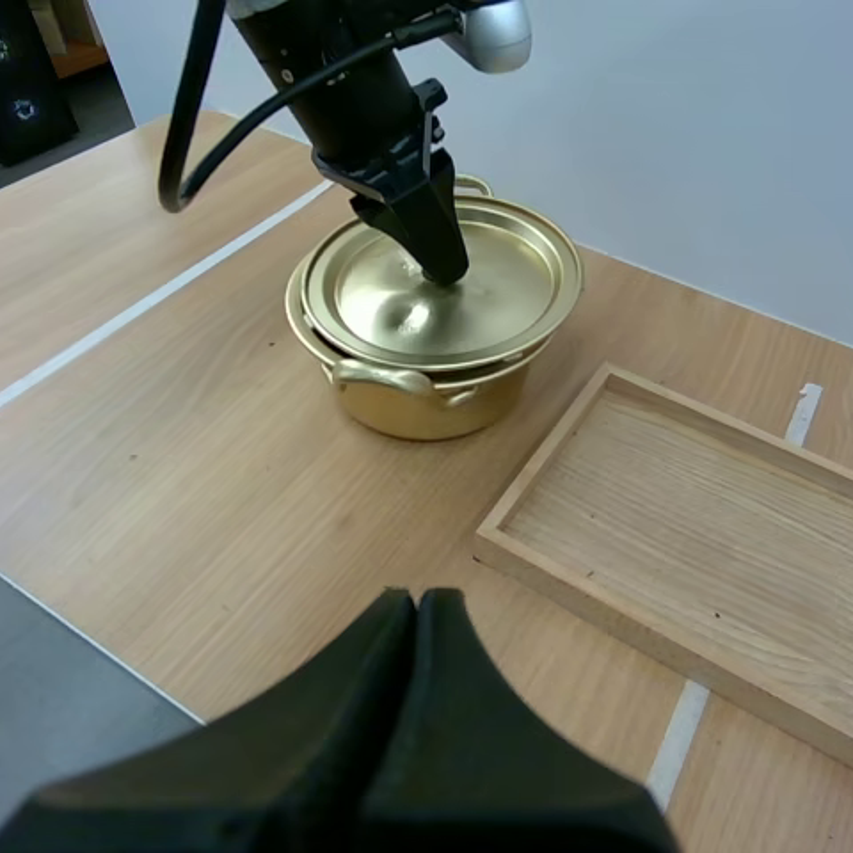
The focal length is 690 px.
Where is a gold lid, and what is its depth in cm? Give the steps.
Position in the image: (370, 301)
Edges: (310, 320), (576, 254)
Size in the image = sqrt((576 - 310)^2 + (320 - 254)^2) = 274 px
Real size: about 16.3 cm
Depth = focal length * real size / size in the image = 690 * 16.3 / 274 = 41.0 cm
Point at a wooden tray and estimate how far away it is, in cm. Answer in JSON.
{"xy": [852, 612], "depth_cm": 35.8}
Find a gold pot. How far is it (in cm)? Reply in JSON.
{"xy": [425, 359], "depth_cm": 36.3}
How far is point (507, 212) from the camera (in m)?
0.446
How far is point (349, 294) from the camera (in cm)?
40.4
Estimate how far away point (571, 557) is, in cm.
37.0
